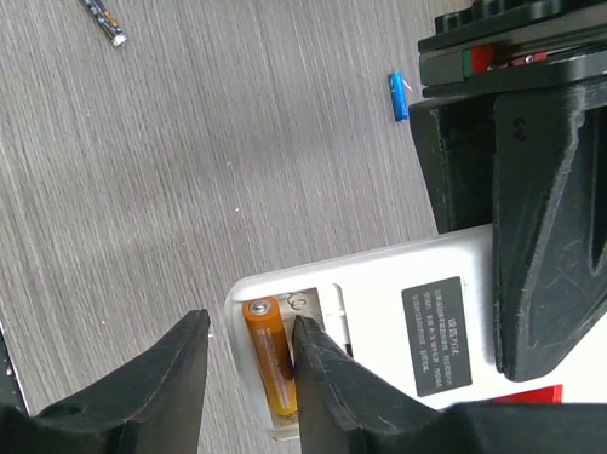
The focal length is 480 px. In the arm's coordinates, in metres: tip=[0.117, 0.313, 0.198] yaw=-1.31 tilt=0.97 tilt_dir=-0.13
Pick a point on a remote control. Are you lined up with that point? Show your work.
Remote control: pixel (401, 315)
Spot straight below the gripper: (248, 322)
Gap right in the picture: about 0.030 m
Gap up in the picture: about 0.004 m
Picture right, in the arm's axes = (cos(yaw), sin(yaw)) = (cos(-1.31), sin(-1.31)) = (0.258, -0.966)
Picture up, in the arm's axes = (-sin(yaw), cos(yaw)) = (0.966, 0.258)
Move = gap right * picture right + gap up * picture up = 0.030 * (0.258, -0.966) + 0.004 * (0.966, 0.258) = (0.012, -0.028) m
Goal = tip + move = (0.117, 0.313) + (0.012, -0.028) = (0.129, 0.285) m
Distance to move = sqrt(0.012^2 + (-0.028)^2) = 0.030 m
Lined up (within 0.02 m)? 0.030 >= 0.02, so no
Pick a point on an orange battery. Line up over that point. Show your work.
Orange battery: pixel (270, 360)
Spot straight below the gripper: (248, 322)
Gap right in the picture: about 0.002 m
Gap up in the picture: about -0.010 m
Picture right, in the arm's axes = (cos(yaw), sin(yaw)) = (cos(-1.31), sin(-1.31)) = (0.258, -0.966)
Picture up, in the arm's axes = (-sin(yaw), cos(yaw)) = (0.966, 0.258)
Move = gap right * picture right + gap up * picture up = 0.002 * (0.258, -0.966) + (-0.010) * (0.966, 0.258) = (-0.009, -0.005) m
Goal = tip + move = (0.117, 0.313) + (-0.009, -0.005) = (0.108, 0.308) m
Distance to move = sqrt((-0.009)^2 + (-0.005)^2) = 0.010 m
Lined up before the move (within 0.02 m)? 0.010 < 0.02, so yes
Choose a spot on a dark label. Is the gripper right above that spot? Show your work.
Dark label: pixel (437, 328)
Spot straight below the gripper: (248, 322)
Gap right in the picture: about 0.041 m
Gap up in the picture: about 0.001 m
Picture right, in the arm's axes = (cos(yaw), sin(yaw)) = (cos(-1.31), sin(-1.31)) = (0.258, -0.966)
Picture up, in the arm's axes = (-sin(yaw), cos(yaw)) = (0.966, 0.258)
Move = gap right * picture right + gap up * picture up = 0.041 * (0.258, -0.966) + 0.001 * (0.966, 0.258) = (0.012, -0.039) m
Goal = tip + move = (0.117, 0.313) + (0.012, -0.039) = (0.129, 0.274) m
Distance to move = sqrt(0.012^2 + (-0.039)^2) = 0.041 m
Lined up (within 0.02 m)? 0.041 >= 0.02, so no
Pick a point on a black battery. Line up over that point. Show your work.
Black battery: pixel (99, 11)
Spot straight below the gripper: (248, 322)
Gap right in the picture: about -0.014 m
Gap up in the picture: about 0.173 m
Picture right, in the arm's axes = (cos(yaw), sin(yaw)) = (cos(-1.31), sin(-1.31)) = (0.258, -0.966)
Picture up, in the arm's axes = (-sin(yaw), cos(yaw)) = (0.966, 0.258)
Move = gap right * picture right + gap up * picture up = -0.014 * (0.258, -0.966) + 0.173 * (0.966, 0.258) = (0.164, 0.058) m
Goal = tip + move = (0.117, 0.313) + (0.164, 0.058) = (0.281, 0.371) m
Distance to move = sqrt(0.164^2 + 0.058^2) = 0.174 m
Lined up before the move (within 0.02 m)? 0.174 >= 0.02, so no
